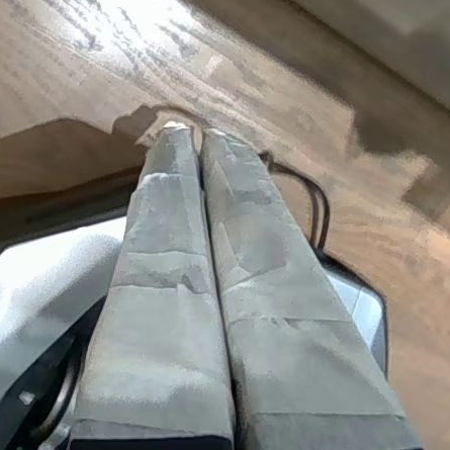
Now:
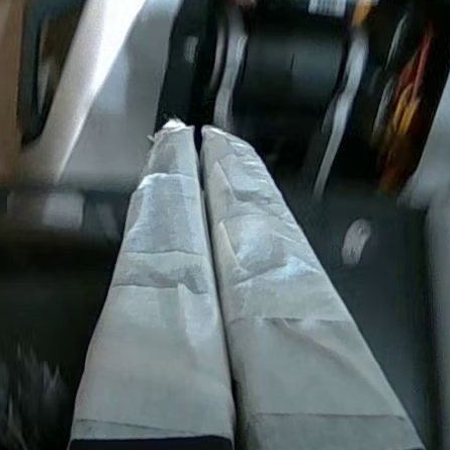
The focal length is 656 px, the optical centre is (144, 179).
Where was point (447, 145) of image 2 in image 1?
out of view
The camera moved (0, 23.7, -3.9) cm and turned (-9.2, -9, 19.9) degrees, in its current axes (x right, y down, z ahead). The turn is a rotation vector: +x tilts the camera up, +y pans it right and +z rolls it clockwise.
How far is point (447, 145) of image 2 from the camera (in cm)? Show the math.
Same point in image 1: out of view, so can't triangulate
Estimated depth ≈ 74.1 cm
